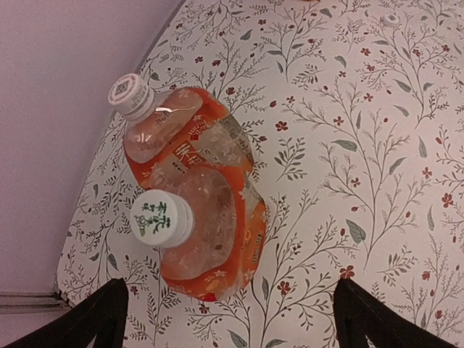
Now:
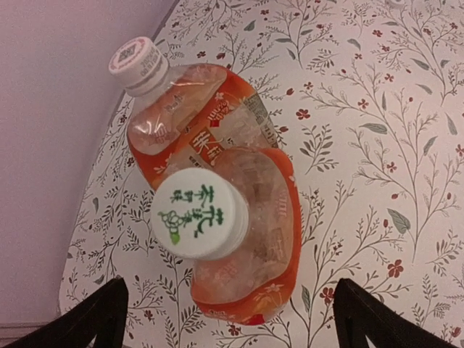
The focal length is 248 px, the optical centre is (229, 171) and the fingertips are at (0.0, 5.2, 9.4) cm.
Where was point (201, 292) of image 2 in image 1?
[168, 271]
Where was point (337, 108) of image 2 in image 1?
[313, 123]
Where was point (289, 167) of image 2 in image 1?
[241, 183]
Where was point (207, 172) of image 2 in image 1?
[165, 194]
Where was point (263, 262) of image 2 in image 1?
[212, 253]
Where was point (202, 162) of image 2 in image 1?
[183, 167]
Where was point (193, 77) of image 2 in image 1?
[175, 103]
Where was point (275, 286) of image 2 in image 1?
[221, 272]
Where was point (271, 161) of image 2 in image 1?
[225, 179]
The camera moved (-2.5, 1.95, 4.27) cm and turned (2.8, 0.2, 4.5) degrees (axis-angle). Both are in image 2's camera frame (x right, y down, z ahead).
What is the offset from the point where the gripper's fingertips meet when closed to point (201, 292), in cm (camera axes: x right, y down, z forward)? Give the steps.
Match in image 1: (168, 271)
Lens distortion: too large to triangulate
Depth ≈ 11.7 cm
Right of the camera ≈ -1.4 cm
Down from the camera ≈ 6.3 cm
Offset = (right, down, depth) - fingertips = (-1.4, 6.3, 11.7) - (0.0, 5.2, 9.4) = (-1.4, 1.1, 2.3) cm
Between the fingers? no
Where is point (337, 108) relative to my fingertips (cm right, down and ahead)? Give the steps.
Match in image 1: (313, 123)
Lens distortion: too large to triangulate
Depth ≈ 27.8 cm
Right of the camera ≈ 13.2 cm
Down from the camera ≈ -7.7 cm
Offset = (right, down, depth) - fingertips = (13.2, -7.7, 27.8) - (0.0, 5.2, 9.4) = (13.2, -12.9, 18.4) cm
Between the fingers? no
